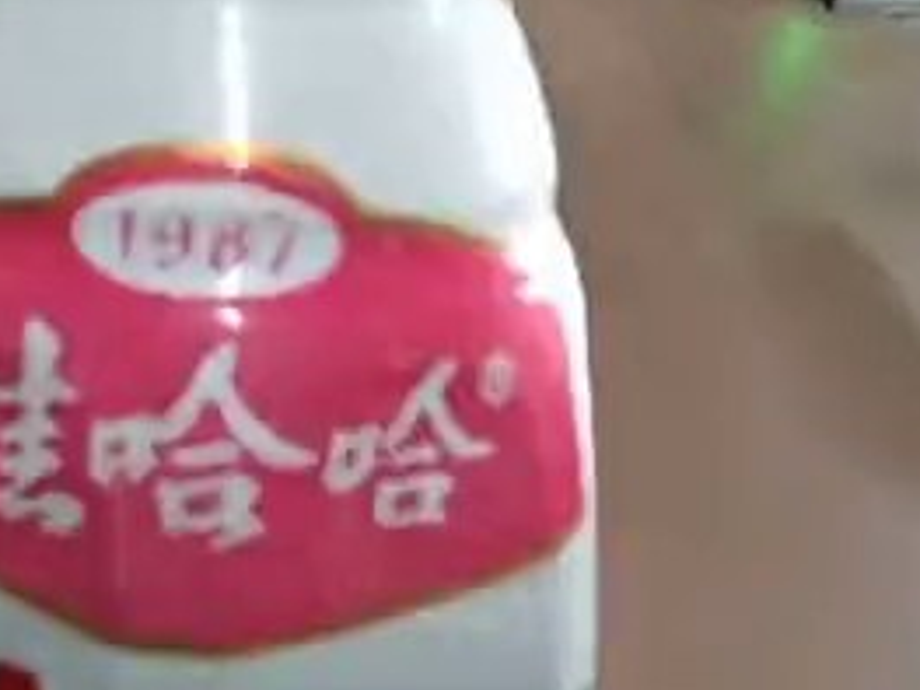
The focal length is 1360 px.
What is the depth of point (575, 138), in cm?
83.5
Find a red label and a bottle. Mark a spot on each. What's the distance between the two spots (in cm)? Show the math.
Red label: pixel (208, 404), depth ≈ 7.2 cm
Bottle: pixel (215, 516), depth ≈ 7.3 cm
Difference across the image ≈ 0.6 cm
Depth difference = 7.3 - 7.2 = 0.1 cm
Straight-line distance = sqrt(difference across the image^2 + depth difference^2) = sqrt(0.6^2 + 0.1^2) = 0.6 cm
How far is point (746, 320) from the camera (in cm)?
71.2
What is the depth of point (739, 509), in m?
0.60
